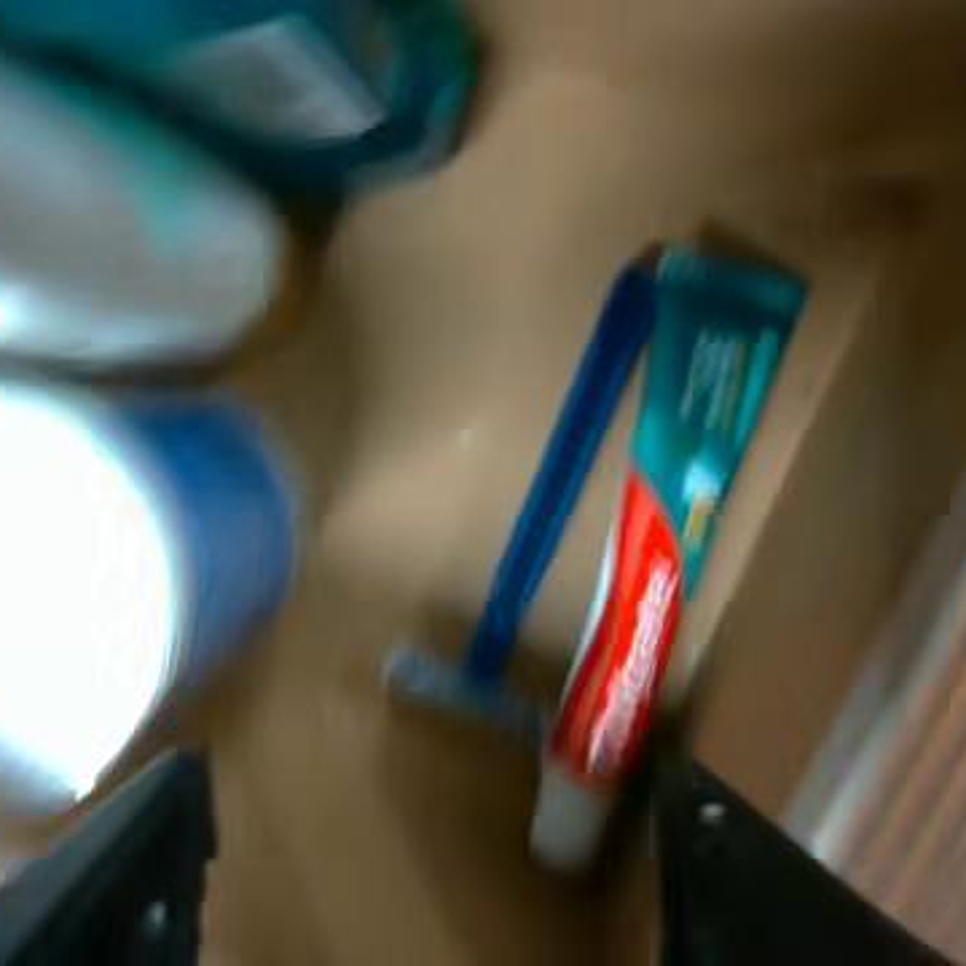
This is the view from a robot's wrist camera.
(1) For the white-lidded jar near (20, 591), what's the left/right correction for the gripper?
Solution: 3.0 inches left.
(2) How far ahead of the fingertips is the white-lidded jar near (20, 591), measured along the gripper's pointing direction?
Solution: About 2.6 inches.
